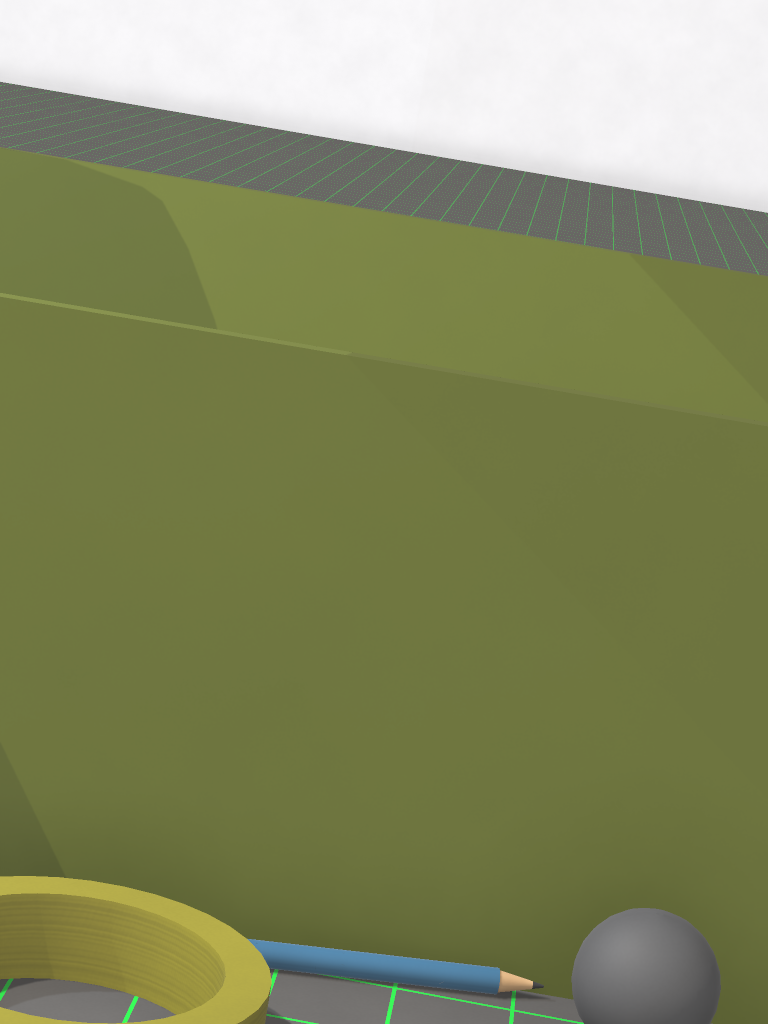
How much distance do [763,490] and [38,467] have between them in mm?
196

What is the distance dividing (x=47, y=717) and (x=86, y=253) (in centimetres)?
40.6

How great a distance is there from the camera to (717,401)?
105.1 centimetres

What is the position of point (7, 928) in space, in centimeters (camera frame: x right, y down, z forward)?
(-9.8, 10.9, 64.2)

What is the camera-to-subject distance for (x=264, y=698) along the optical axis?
0.68m

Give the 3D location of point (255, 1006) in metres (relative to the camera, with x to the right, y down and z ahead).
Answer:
(-0.031, 0.120, 0.596)

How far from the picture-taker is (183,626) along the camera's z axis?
675mm

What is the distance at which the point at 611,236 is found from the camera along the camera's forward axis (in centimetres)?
291.9

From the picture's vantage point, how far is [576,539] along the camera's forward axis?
665mm

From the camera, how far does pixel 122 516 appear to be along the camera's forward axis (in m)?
0.67

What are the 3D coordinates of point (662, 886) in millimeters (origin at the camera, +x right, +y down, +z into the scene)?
(77, 104, 684)

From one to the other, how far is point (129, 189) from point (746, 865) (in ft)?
1.57

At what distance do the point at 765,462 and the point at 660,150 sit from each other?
10.120 ft

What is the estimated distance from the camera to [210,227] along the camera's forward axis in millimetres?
1046

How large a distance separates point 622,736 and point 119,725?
0.456 feet

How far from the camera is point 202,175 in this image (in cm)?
283.5

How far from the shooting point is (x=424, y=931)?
69.1 cm

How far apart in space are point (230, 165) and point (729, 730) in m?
2.41
